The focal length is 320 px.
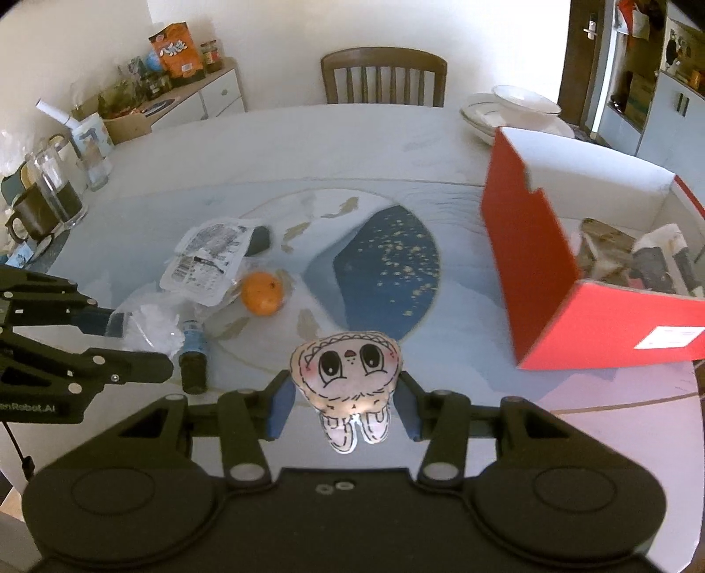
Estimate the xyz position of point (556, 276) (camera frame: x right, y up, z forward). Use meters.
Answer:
(0.131, 0.015, 0.173)

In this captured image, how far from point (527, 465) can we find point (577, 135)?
3228 millimetres

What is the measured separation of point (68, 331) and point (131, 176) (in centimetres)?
37.3

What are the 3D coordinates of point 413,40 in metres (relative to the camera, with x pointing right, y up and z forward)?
(0.246, 0.931, 0.883)

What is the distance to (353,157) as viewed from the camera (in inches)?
17.34

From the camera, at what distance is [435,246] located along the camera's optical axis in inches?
12.56

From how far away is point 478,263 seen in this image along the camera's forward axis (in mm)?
300

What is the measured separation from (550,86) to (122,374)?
1464 mm

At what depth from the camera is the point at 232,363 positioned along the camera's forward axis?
0.258 meters

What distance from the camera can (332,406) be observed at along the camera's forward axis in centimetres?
13.0

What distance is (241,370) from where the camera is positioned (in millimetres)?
253

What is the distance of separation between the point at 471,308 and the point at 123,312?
266 millimetres

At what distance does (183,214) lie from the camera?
39.8cm

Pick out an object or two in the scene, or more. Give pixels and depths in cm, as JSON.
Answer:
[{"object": "red box", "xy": [529, 247], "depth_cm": 21.8}, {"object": "flat packet", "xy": [207, 265], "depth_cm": 25.5}, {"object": "worktop", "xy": [309, 146], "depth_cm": 47.7}]

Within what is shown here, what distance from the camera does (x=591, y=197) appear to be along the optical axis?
29.8 cm

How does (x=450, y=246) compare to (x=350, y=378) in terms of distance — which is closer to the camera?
(x=350, y=378)

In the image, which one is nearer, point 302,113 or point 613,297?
point 613,297

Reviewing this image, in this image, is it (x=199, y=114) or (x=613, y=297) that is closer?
(x=613, y=297)
